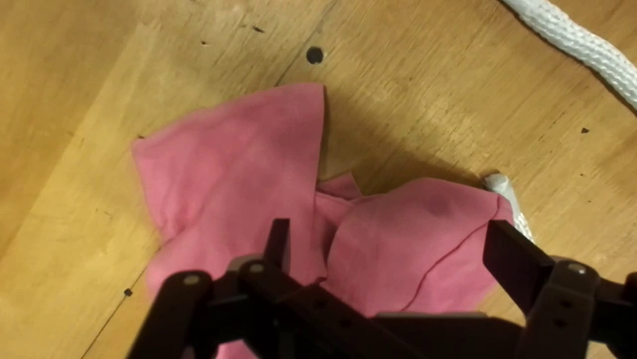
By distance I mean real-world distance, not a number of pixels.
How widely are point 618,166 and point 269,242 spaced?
234 mm

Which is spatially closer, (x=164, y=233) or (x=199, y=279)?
(x=199, y=279)

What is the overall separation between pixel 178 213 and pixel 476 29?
8.09 inches

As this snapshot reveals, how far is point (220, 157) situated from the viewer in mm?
217

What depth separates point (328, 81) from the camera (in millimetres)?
212

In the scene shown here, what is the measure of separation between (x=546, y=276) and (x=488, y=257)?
0.124 ft

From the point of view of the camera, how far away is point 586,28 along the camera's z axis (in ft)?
0.674

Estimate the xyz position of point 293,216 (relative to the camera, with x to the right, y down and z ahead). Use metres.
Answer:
(-0.015, 0.020, 0.211)

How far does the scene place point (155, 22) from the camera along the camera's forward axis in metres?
0.197

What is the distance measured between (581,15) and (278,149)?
0.185 metres

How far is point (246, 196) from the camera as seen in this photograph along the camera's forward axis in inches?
8.25

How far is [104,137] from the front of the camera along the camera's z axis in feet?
0.710

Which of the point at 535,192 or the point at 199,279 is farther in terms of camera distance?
the point at 535,192

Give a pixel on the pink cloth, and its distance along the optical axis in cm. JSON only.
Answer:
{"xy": [269, 185], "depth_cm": 21.1}

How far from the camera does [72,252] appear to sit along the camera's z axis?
0.242 metres

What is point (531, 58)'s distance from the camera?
211mm

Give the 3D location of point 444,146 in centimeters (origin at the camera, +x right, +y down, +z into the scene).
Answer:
(7.7, -2.2, 22.7)
